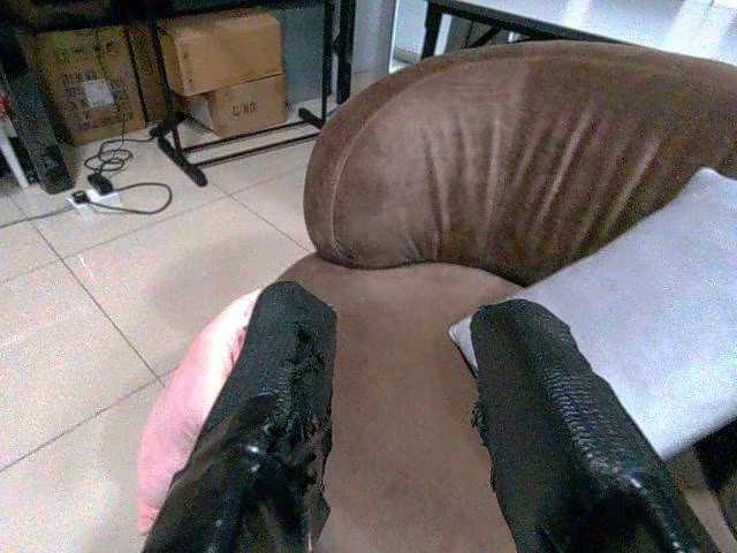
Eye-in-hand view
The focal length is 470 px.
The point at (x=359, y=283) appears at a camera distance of 76.3 centimetres.
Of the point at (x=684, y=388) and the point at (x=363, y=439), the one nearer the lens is the point at (x=684, y=388).
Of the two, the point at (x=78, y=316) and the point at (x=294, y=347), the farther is the point at (x=78, y=316).
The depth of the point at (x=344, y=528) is 48.9 centimetres.
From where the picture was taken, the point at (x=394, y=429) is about 54.9 centimetres away.
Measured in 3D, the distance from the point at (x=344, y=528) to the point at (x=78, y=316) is 99.1 centimetres.
